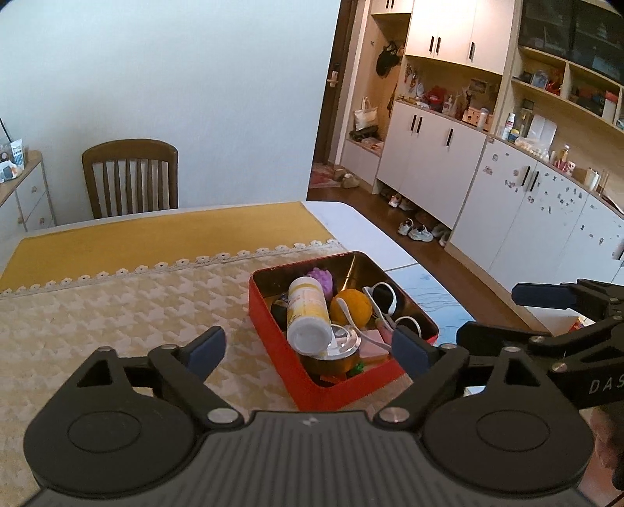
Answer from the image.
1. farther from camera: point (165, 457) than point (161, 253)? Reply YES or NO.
NO
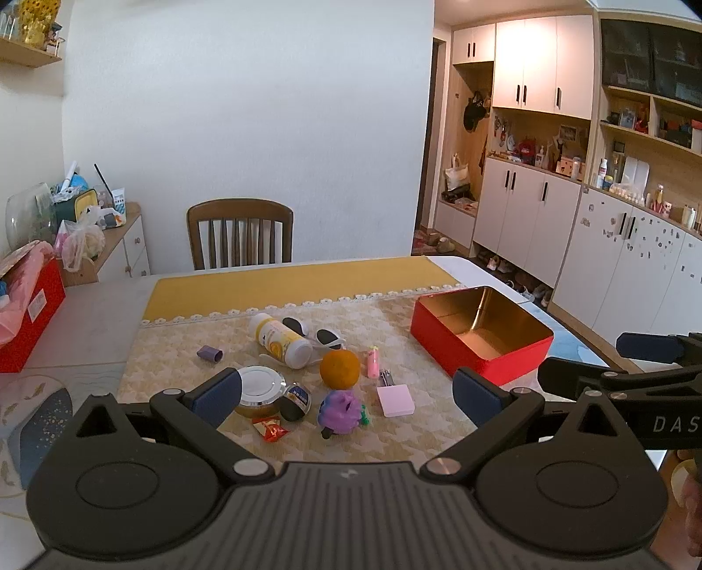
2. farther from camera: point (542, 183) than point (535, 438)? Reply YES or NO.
YES
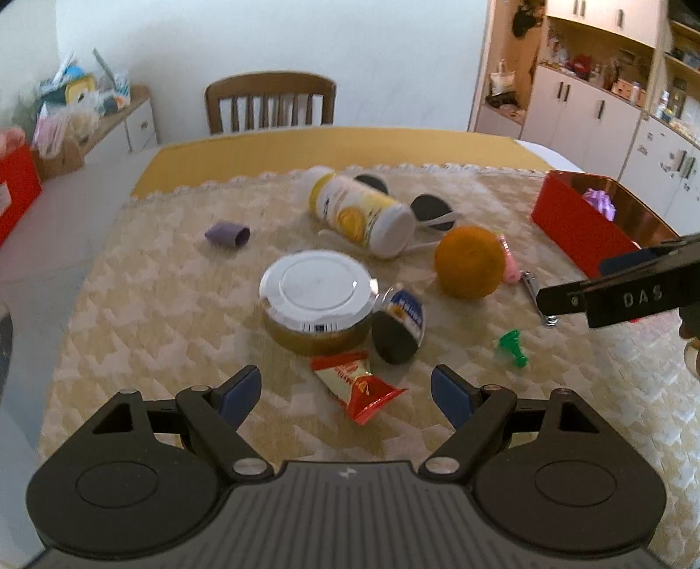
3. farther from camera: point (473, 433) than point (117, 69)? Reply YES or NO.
NO
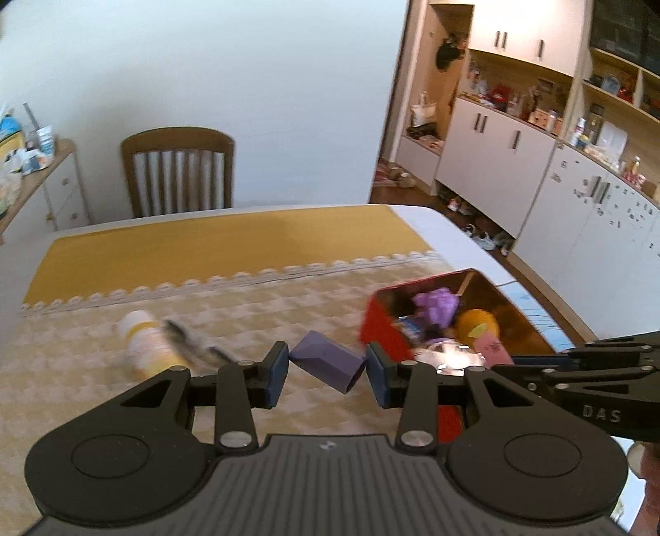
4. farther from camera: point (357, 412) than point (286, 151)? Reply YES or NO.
NO
